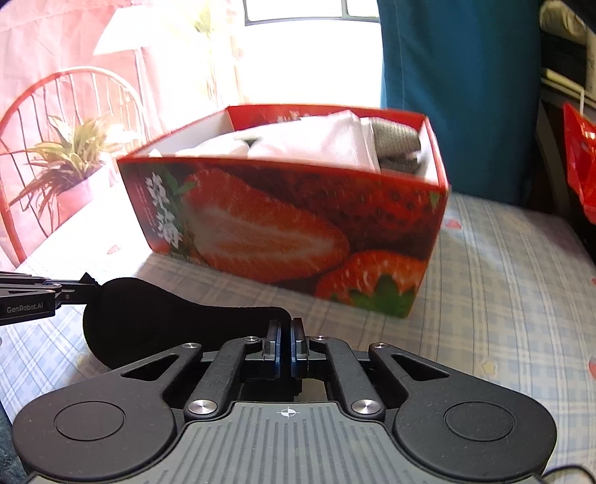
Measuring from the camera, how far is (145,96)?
53.0 centimetres

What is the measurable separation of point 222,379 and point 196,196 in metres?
0.19

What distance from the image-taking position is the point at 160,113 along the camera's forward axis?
1.954 ft

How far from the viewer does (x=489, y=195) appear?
1.245 ft

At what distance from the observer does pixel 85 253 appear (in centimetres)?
34.0

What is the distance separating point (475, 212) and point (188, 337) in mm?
413

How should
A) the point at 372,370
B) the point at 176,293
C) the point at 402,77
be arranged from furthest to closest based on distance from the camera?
the point at 402,77 > the point at 176,293 > the point at 372,370

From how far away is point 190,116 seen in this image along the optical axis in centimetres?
69.1

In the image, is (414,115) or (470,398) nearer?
(470,398)

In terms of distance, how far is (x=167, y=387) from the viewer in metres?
0.06

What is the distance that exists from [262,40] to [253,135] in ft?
6.08

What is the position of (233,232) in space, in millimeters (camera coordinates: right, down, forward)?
(-44, -24, 236)

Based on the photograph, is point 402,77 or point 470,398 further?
point 402,77

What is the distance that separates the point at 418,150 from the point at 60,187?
608mm

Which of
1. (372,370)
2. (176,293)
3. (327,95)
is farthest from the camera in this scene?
(327,95)

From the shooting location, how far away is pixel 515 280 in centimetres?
23.4

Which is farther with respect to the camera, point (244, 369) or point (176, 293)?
point (176, 293)

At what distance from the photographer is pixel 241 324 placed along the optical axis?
168 mm

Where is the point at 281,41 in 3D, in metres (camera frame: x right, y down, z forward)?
(-0.020, -1.491, 1.463)

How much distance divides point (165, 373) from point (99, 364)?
20.4 centimetres

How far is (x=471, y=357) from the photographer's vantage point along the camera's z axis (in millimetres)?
184

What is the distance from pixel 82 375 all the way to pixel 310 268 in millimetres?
237

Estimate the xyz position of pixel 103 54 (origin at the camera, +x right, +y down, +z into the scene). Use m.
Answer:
(-0.389, -0.444, 0.375)
